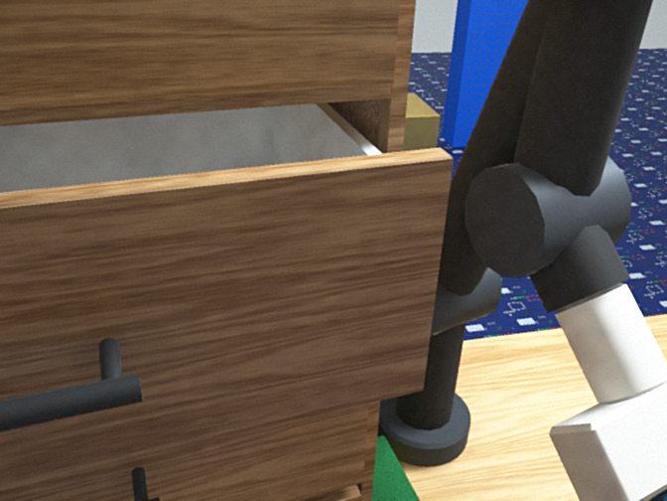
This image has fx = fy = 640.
Between the spot at pixel (149, 186) and the spot at pixel (150, 494), what's closest to the camera? -> The spot at pixel (149, 186)
Give me the difference in range between the spot at pixel (333, 428) and the spot at pixel (351, 198), the first being farther. No need to be exact. -> 0.17 m
Measured from the camera, is the spot at pixel (218, 161) farther than the spot at pixel (278, 214)? Answer yes or no. -> Yes
What's the depth to the spot at pixel (206, 203)? No need to be exact. -> 0.25 m
How long would a straight line from the spot at pixel (333, 428) to the spot at pixel (278, 214) be? No need to be exact. -> 0.22 m
